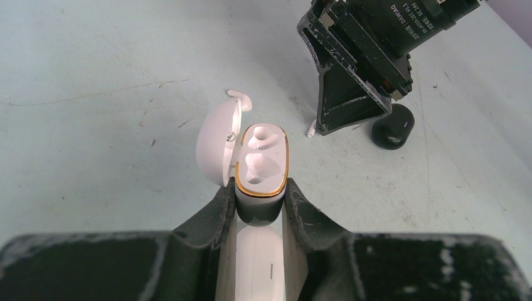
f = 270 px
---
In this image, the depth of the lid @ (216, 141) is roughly 10.8 cm.
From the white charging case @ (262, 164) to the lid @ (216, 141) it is 2.4 cm.
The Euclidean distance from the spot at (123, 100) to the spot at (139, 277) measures 24.2 cm.
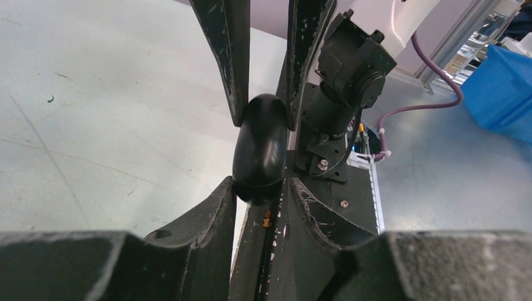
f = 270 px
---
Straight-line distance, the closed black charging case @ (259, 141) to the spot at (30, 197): 23.6 cm.
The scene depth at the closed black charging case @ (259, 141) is 12.6 cm.
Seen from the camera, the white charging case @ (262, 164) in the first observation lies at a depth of 12.0 cm.
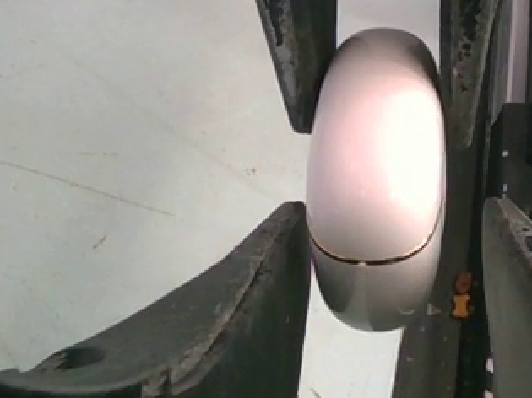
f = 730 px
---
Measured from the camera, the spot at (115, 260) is 27.6 cm away.
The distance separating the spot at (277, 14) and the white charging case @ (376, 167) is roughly 3.2 cm.
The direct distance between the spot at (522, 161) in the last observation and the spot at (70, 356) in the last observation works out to 27.3 cm.
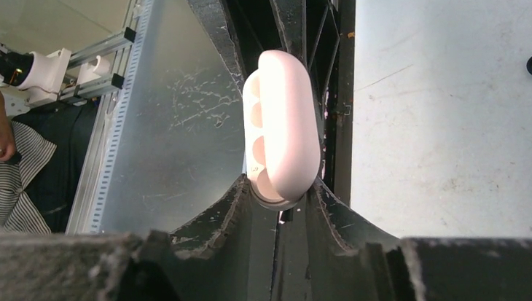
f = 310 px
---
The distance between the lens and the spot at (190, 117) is 55.9 cm.
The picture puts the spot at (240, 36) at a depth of 16.5 cm.
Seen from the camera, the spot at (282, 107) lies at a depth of 11.8 cm.
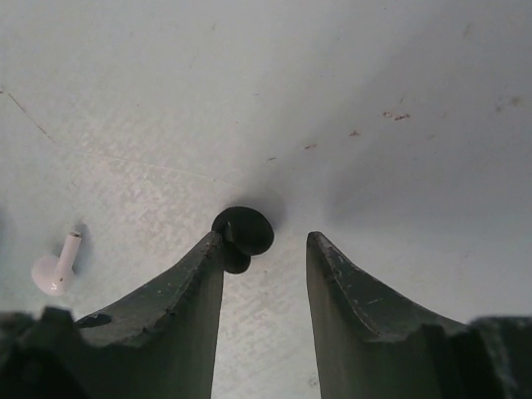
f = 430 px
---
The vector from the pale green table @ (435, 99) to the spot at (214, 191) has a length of 8.4 cm.
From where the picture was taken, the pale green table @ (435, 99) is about 13.3 cm away.
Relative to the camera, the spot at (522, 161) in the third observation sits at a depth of 31.5 cm.
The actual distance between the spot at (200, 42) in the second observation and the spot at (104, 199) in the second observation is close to 33.4 cm.
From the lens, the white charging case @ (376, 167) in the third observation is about 11.0 cm away.
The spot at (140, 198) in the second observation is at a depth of 26.2 cm.
